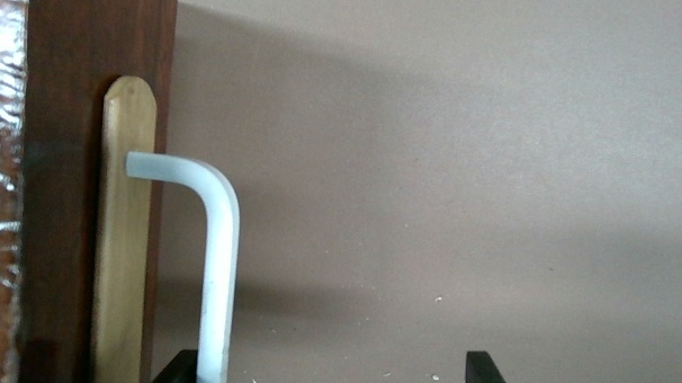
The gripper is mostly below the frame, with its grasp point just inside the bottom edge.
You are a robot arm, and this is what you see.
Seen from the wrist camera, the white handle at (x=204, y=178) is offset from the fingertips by 3.5 cm to the left.
